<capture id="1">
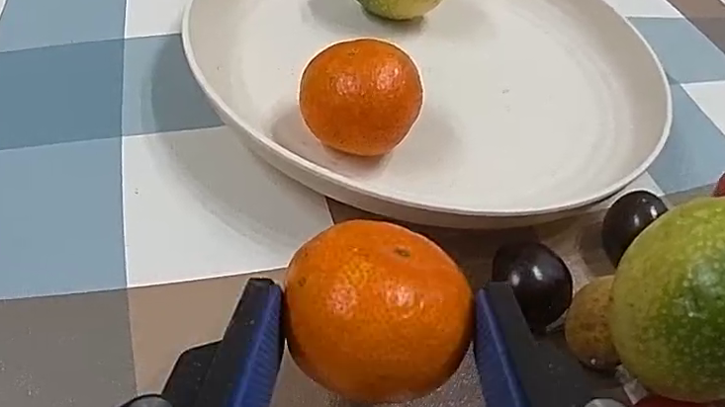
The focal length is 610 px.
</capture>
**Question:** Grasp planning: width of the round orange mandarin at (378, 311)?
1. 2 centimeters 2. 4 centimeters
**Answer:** 2. 4 centimeters

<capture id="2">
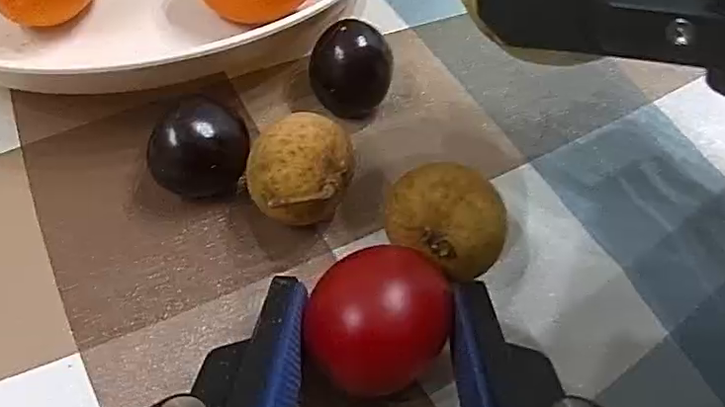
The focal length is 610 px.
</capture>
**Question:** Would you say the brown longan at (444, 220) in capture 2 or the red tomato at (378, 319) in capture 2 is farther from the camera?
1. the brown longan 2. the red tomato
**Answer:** 1. the brown longan

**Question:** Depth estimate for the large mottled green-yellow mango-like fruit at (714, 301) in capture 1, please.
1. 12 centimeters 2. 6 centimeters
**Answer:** 1. 12 centimeters

